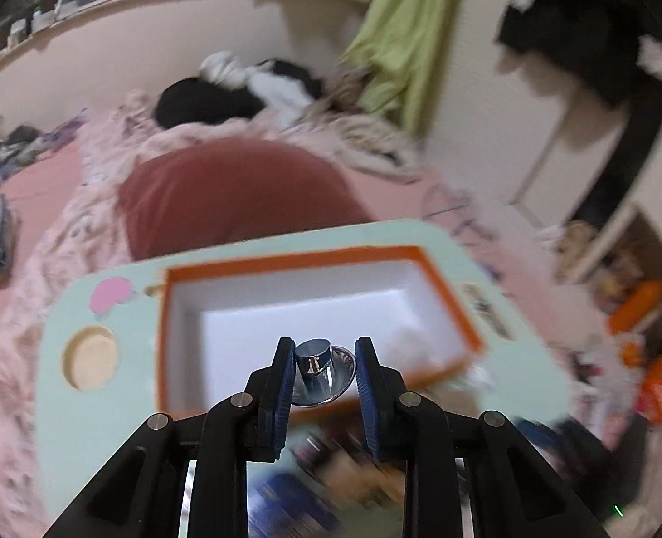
How far into the scene is the table @ (112, 401), counting from the camera (inches)?

Roughly 6.6 inches.

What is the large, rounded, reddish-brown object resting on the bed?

It looks like a cushion or pillow.

Could you estimate how far point (539, 301) is from the camera (inches)?

Around 23.9 inches.

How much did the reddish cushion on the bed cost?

Can't tell from the photo.

What is the distance between the camera and the shiny metal cap @ (321, 372) (inches)?

Maybe 4.4 inches.

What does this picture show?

A black two-fingered gripper holds a shiny metal object near an orange-rimmed white box on a mint-green table, with a messy bed and scattered clothes behind it.

